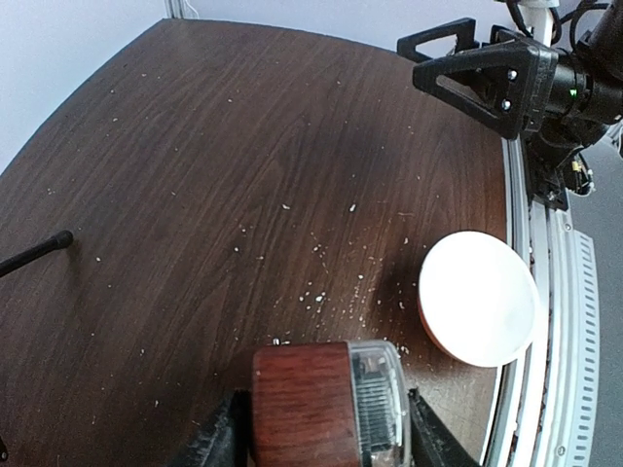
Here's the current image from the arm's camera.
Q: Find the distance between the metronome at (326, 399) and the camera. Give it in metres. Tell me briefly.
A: 0.070 meters or so.
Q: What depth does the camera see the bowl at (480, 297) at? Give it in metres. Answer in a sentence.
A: It's about 0.278 meters away.
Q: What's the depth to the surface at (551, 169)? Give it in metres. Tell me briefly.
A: Approximately 0.377 meters.
